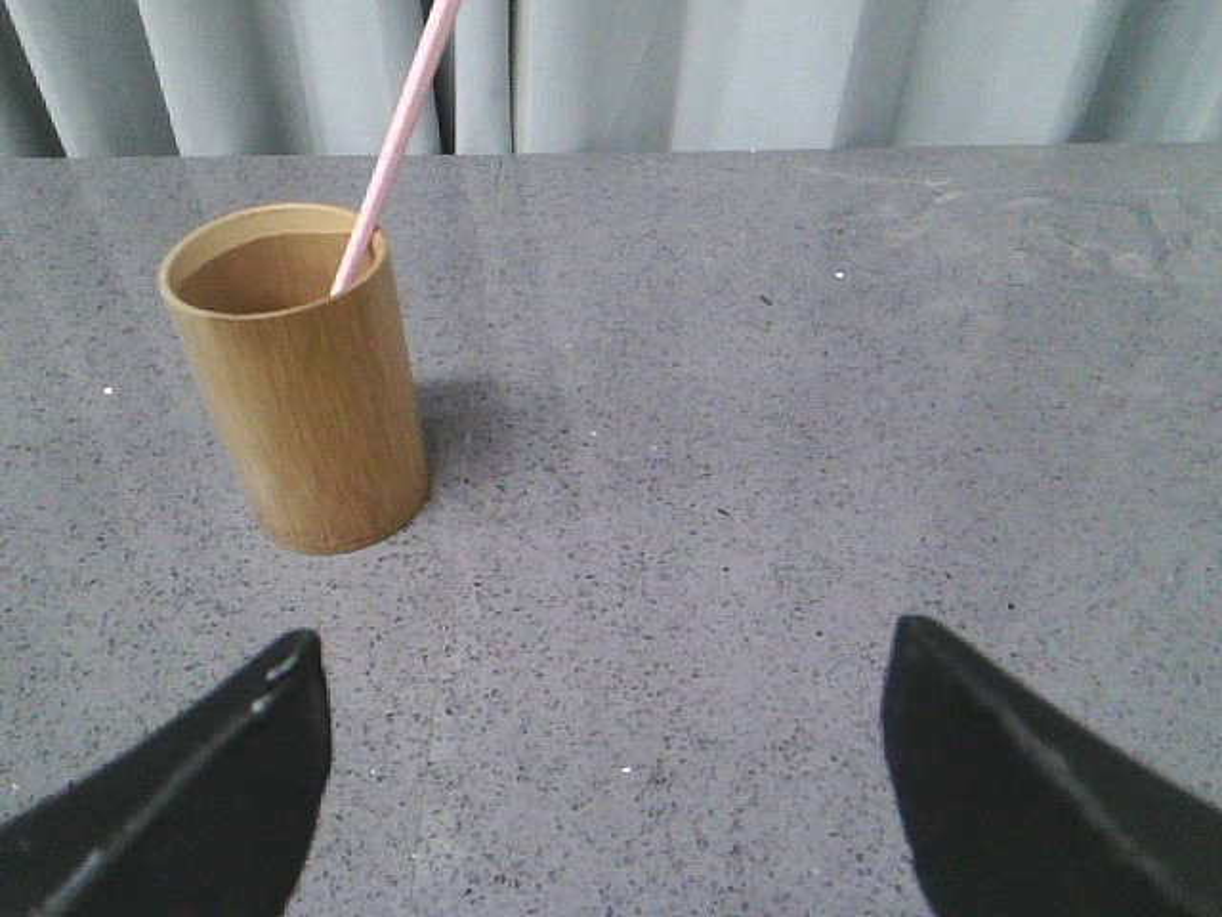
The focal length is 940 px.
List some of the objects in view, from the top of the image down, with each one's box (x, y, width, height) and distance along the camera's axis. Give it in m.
1. white curtain: [0, 0, 1222, 157], 0.662 m
2. brown cup: [158, 203, 270, 351], 0.347 m

